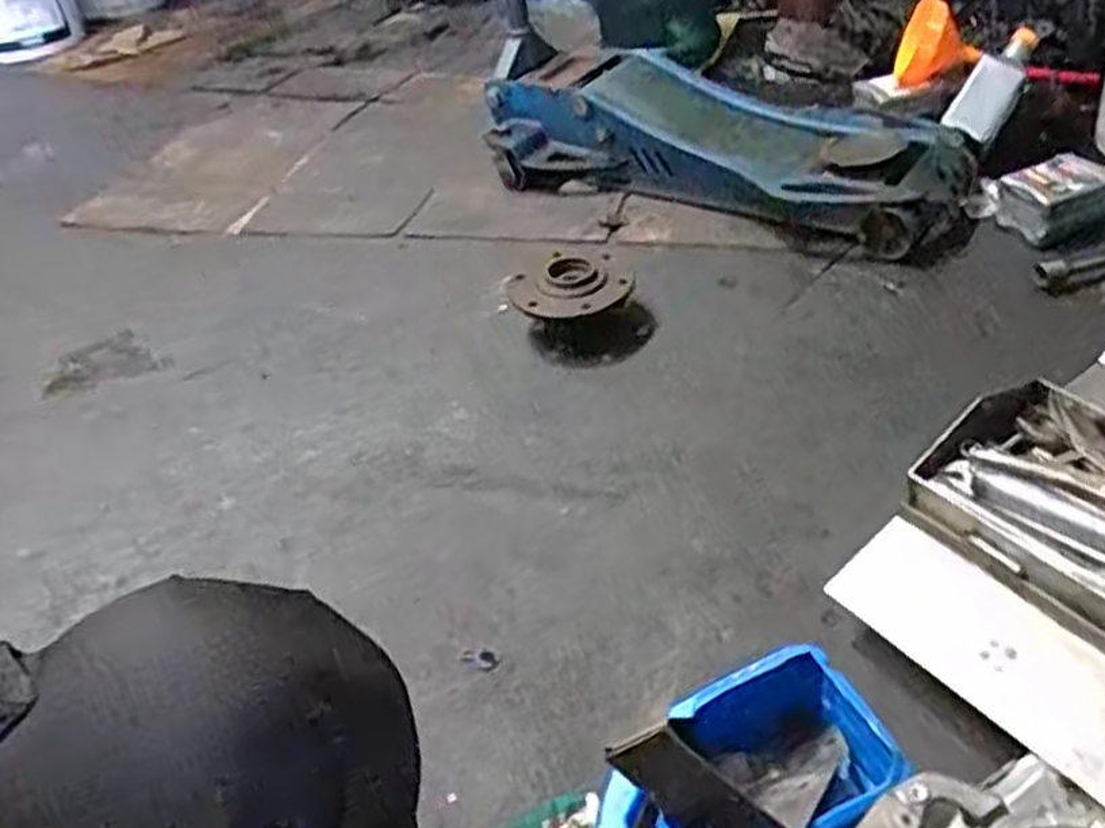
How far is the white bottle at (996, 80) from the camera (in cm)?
154.0
